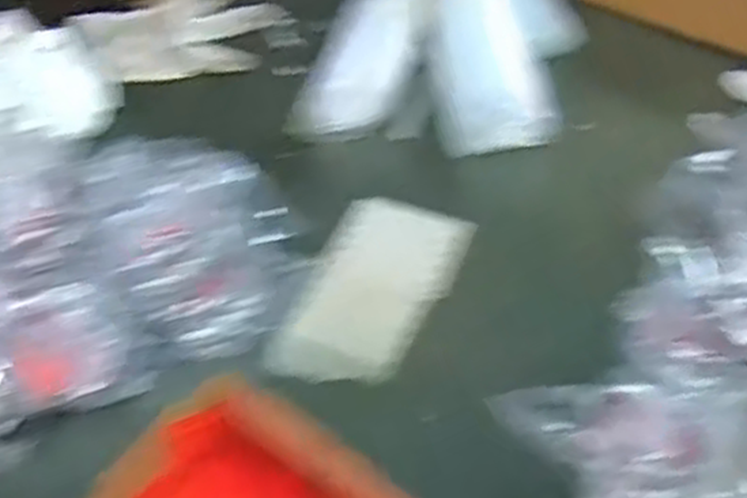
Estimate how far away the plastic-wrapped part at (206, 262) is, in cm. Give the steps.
Endpoints: (91, 228), (300, 228)
Actual size ≈ 14.9 cm
Apparent size = 300 − 91 = 209 px
Focal length ≈ 960 px
Distance from the camera = focal length × actual size ÷ apparent size = 960 × 14.9 ÷ 209 = 68.4 cm
